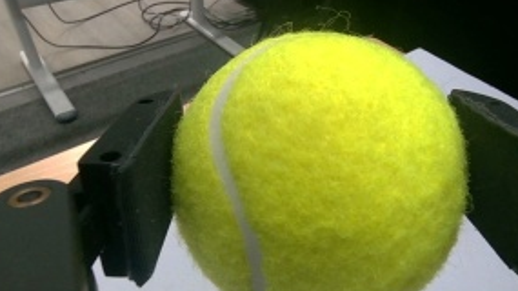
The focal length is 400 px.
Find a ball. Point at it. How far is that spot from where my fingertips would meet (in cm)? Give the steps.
Where the fingertips would meet: pixel (306, 134), depth ≈ 10.8 cm
Ball: pixel (318, 179), depth ≈ 7.7 cm
Forward = object depth − fingertip depth = 7.7 − 10.8 = -3.1 cm
Right of the fingertips ≈ 0.1 cm
Down from the fingertips ≈ 1.0 cm
Distance = √(forward² + right² + down²) = √((-3.1)² + 0.1² + 1.0²) = 3.3 cm
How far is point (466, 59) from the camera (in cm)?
131.8
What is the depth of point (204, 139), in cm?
8.7
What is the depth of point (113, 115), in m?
1.516
